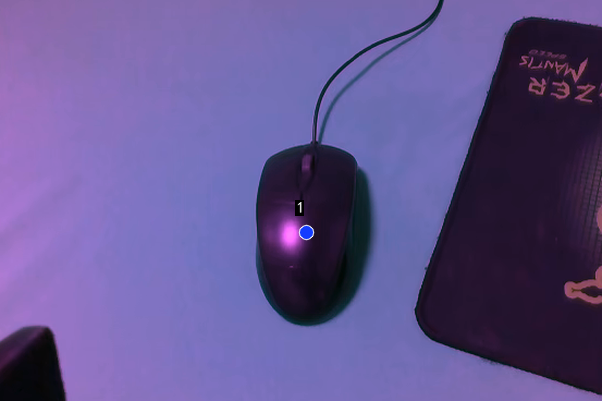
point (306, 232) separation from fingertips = 24 centimeters
